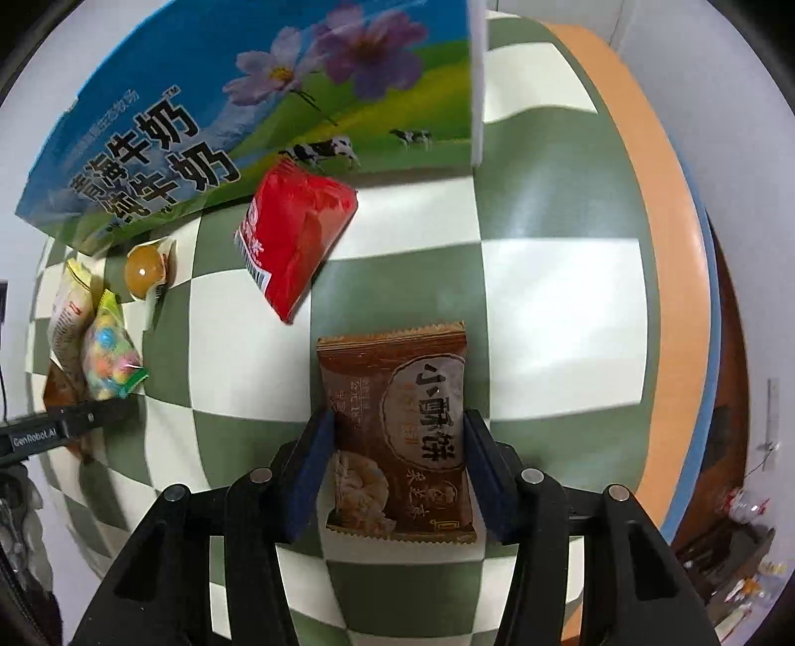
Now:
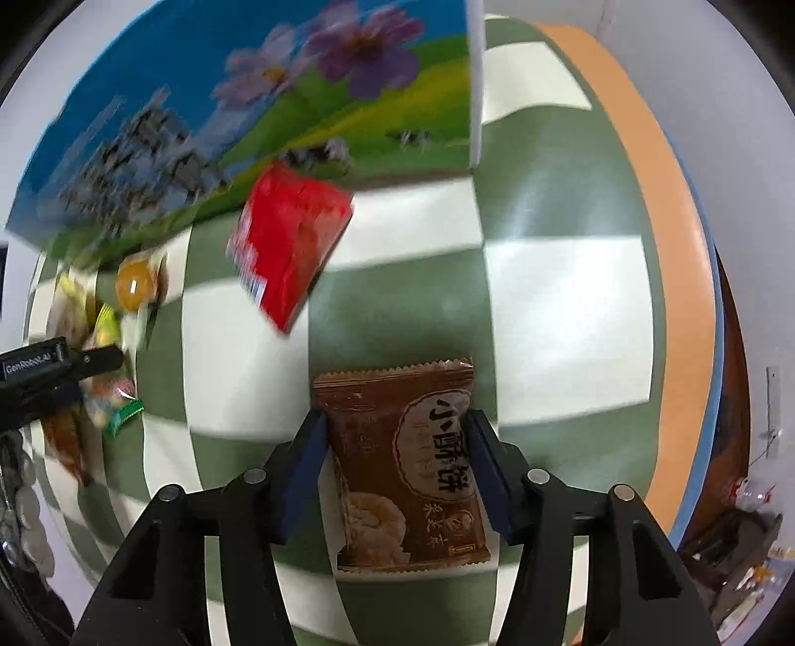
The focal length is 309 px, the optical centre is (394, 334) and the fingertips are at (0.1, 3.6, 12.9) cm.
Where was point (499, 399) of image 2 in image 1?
[491, 395]
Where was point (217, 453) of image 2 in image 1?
[219, 431]
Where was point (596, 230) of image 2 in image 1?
[593, 232]
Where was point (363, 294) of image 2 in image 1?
[364, 286]
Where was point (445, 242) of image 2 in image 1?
[445, 239]
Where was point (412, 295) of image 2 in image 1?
[410, 289]
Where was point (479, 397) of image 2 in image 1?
[472, 391]
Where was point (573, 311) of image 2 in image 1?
[569, 312]
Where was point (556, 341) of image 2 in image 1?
[550, 340]
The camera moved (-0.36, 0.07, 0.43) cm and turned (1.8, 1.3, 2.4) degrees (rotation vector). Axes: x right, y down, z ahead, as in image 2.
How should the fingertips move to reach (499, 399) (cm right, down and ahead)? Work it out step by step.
Match in image 1: (491, 395)
Lens distortion: too large to triangulate
Depth ≈ 11.2 cm
Right of the camera ≈ 4.0 cm
Down from the camera ≈ 2.5 cm
Offset = (right, down, depth) - fingertips = (4.0, 2.5, 11.2) - (0.1, 3.6, 12.9) = (3.9, -1.1, -1.7) cm
Between the fingers? maybe
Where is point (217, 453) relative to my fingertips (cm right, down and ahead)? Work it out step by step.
Match in image 1: (219, 431)
Lens distortion: too large to triangulate
Depth ≈ 12.6 cm
Right of the camera ≈ -8.8 cm
Down from the camera ≈ 5.9 cm
Offset = (right, down, depth) - fingertips = (-8.8, 5.9, 12.6) - (0.1, 3.6, 12.9) = (-8.9, 2.3, -0.3) cm
Between the fingers? no
